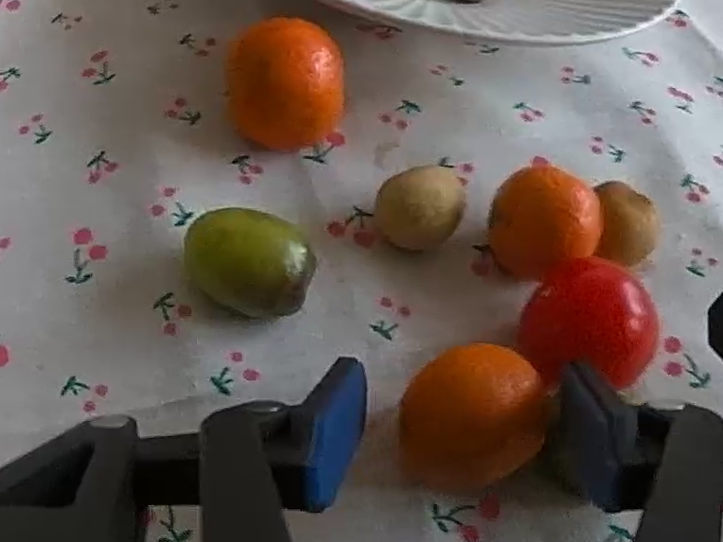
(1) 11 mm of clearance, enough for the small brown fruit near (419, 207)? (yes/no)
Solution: no
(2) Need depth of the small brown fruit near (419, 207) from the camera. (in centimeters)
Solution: Somewhere near 20.3 cm.
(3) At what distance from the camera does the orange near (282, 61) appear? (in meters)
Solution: I'd estimate 0.203 m.
